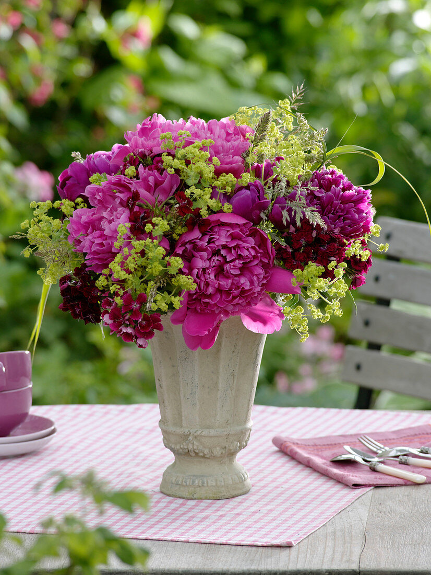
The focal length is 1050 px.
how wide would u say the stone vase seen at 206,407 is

about 0.11 m

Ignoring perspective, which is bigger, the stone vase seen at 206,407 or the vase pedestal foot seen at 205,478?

the stone vase

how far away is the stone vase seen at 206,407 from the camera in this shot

about 1.26 m

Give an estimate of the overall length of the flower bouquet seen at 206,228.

about 0.39 m

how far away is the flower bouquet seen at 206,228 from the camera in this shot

about 1.16 m

